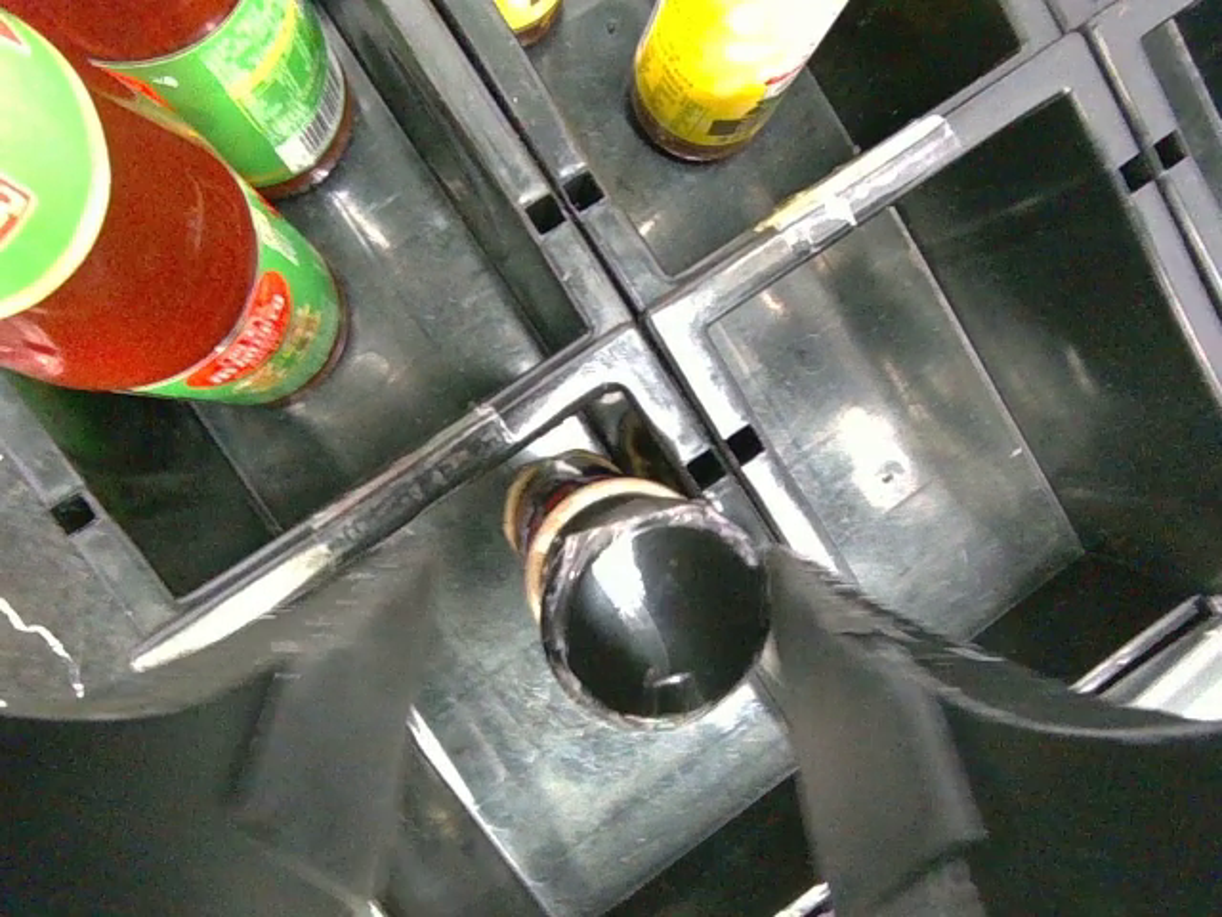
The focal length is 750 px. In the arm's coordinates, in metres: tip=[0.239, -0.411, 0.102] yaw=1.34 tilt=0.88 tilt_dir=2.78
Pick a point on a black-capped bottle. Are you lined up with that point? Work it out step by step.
Black-capped bottle: at (650, 612)
Where the gripper would land, going straight down: (604, 562)
Offset right in the picture: about 0.003 m
Offset up in the picture: about -0.005 m
Picture right, in the arm's axes = (cos(yaw), sin(yaw)) = (cos(1.34), sin(1.34)) = (0.229, 0.973)
Picture up, in the arm's axes = (-sin(yaw), cos(yaw)) = (-0.973, 0.229)
Move = offset right * picture right + offset up * picture up = 0.003 * (0.229, 0.973) + (-0.005) * (-0.973, 0.229) = (0.006, 0.002) m
Target = tip + move = (0.239, -0.411) + (0.006, 0.002) = (0.245, -0.409) m
Length of the move = sqrt(0.006^2 + 0.002^2) = 0.006 m
Lined up (within 0.02 m)? 0.006 < 0.02, so yes
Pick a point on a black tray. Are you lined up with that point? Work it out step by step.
Black tray: at (860, 191)
Where the gripper would land, going straight down: (604, 562)
Offset right in the picture: about 0.054 m
Offset up in the picture: about 0.077 m
Picture right, in the arm's axes = (cos(yaw), sin(yaw)) = (cos(1.34), sin(1.34)) = (0.229, 0.973)
Picture up, in the arm's axes = (-sin(yaw), cos(yaw)) = (-0.973, 0.229)
Move = offset right * picture right + offset up * picture up = 0.054 * (0.229, 0.973) + 0.077 * (-0.973, 0.229) = (-0.063, 0.070) m
Target = tip + move = (0.239, -0.411) + (-0.063, 0.070) = (0.176, -0.341) m
Length of the move = sqrt((-0.063)^2 + 0.070^2) = 0.094 m
Lined up (within 0.02 m)? 0.094 >= 0.02, so no
